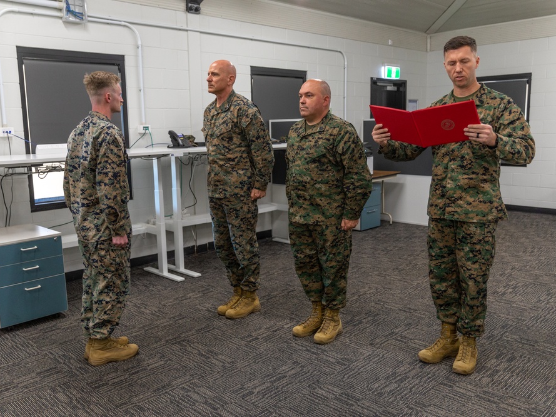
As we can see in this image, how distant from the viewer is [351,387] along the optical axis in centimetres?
234

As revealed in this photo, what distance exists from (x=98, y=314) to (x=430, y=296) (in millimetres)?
2255

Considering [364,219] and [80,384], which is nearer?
[80,384]

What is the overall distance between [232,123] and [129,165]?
1.74 meters

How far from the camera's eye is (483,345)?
275 centimetres

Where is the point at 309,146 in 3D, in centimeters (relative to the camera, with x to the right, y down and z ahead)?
(16, -32, 261)

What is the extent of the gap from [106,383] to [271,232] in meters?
3.29

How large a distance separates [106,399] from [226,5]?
13.0 ft

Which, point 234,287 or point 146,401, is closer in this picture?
point 146,401

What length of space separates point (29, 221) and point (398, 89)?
17.5 ft

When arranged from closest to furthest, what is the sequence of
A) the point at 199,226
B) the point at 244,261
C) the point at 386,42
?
the point at 244,261
the point at 199,226
the point at 386,42

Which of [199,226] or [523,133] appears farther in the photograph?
[199,226]

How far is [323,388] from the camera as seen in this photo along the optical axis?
2.33 metres

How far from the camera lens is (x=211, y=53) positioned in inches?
192

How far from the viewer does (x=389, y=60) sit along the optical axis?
275 inches

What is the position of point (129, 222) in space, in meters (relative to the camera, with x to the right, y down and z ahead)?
(-0.74, 0.07, 2.48)

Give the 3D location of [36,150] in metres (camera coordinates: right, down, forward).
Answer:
(-1.72, -0.41, 3.55)

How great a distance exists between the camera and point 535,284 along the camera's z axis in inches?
150

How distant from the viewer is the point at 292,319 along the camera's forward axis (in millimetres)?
3173

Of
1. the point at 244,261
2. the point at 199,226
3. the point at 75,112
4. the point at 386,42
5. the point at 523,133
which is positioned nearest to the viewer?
the point at 523,133

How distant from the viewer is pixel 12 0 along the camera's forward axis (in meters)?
3.58

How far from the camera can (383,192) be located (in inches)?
243

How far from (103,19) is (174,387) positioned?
3.09 meters
